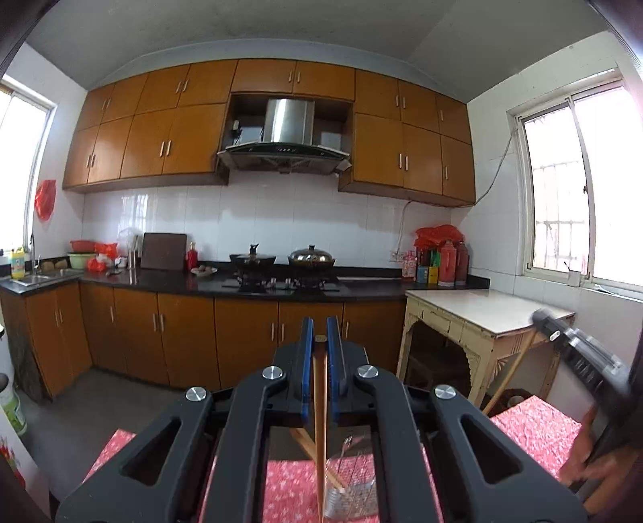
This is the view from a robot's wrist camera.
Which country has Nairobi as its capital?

Kenya

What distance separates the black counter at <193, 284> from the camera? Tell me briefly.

Estimated at 1.39 metres.

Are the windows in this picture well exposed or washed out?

The windows are washed out by bright daylight.

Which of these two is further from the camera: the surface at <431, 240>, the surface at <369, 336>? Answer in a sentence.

My answer is the surface at <431, 240>.

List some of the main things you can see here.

Cabinets, range hood, two pots, sink, windows, table, gripper

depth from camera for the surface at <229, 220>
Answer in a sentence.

The camera is 1.80 metres from the surface at <229, 220>.

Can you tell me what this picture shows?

It shows a kitchen seen past a black gripper, with brown cabinets along a curved, white-tiled wall.

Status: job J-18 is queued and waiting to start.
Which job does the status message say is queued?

The queued job is J-18.

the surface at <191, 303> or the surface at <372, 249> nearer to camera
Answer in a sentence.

The surface at <191, 303> is nearer the lens.

